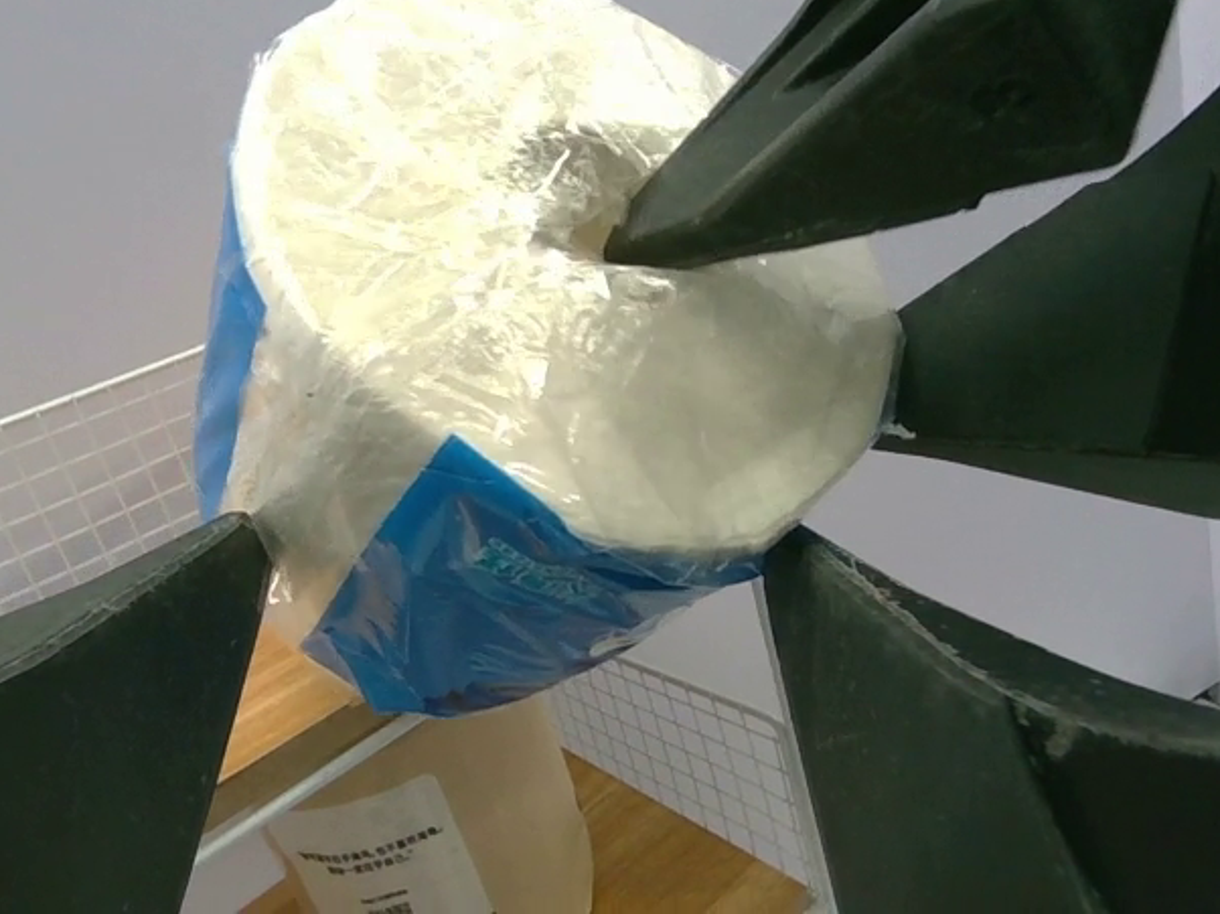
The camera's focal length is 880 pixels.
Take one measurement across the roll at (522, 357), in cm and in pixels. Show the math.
Real size ≈ 10.3 cm
Endpoints: (319, 13), (673, 611)
Apparent size = √((673 - 319)² + (611 - 13)²) = 695 px
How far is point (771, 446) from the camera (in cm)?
12.7
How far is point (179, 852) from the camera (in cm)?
11.6
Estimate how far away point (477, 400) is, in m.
0.108
